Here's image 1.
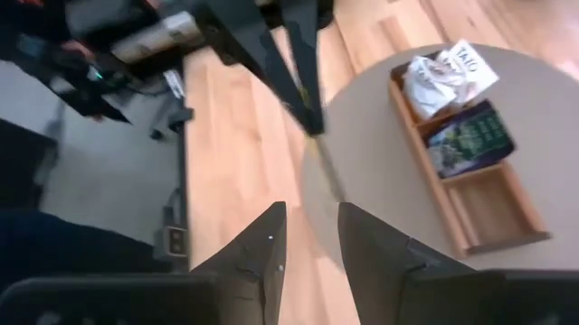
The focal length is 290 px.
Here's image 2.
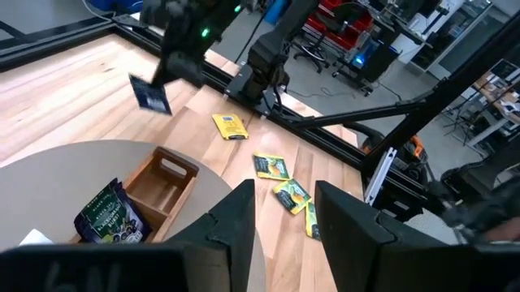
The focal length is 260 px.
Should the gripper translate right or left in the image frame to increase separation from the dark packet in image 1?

left

